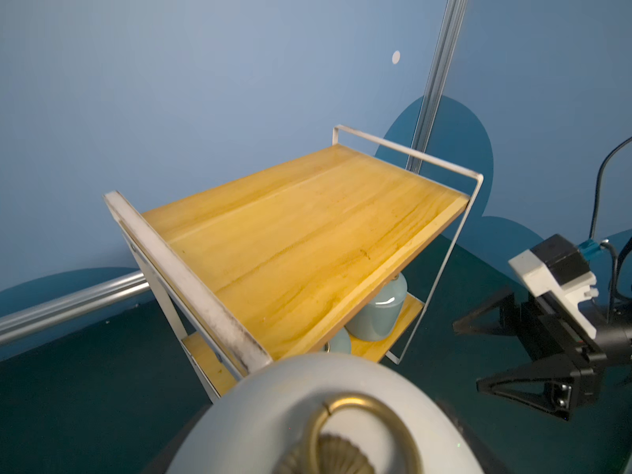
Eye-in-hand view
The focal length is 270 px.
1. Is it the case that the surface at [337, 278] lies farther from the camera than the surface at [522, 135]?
nope
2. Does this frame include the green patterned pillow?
nope
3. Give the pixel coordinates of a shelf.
[297, 246]
